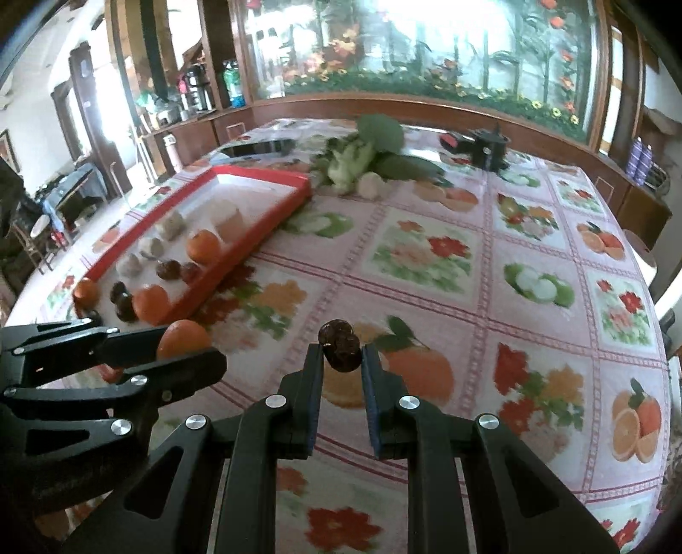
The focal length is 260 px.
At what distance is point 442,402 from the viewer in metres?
0.146

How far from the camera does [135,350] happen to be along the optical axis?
10.5 cm

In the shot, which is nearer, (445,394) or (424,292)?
(445,394)

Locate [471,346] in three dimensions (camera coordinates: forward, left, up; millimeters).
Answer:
(170, -96, -45)

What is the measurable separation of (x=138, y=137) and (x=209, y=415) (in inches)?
90.56

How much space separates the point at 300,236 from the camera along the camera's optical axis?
0.261 m

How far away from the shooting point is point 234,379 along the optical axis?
6.56 inches

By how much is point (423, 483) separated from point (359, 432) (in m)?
0.104

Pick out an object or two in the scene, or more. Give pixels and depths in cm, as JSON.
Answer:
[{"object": "small dark brown fruit", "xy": [341, 347], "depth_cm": 11.9}]

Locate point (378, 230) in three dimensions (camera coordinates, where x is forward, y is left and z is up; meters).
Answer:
(0.259, -0.040, 0.054)

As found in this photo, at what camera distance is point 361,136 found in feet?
1.107

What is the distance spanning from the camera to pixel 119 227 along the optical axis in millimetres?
327

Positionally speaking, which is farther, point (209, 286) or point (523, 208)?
point (523, 208)

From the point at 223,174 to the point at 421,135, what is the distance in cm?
38.2

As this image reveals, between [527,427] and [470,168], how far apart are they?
1.249 ft

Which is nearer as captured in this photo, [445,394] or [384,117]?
[445,394]

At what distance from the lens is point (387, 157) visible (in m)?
0.348

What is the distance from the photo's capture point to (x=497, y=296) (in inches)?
7.69
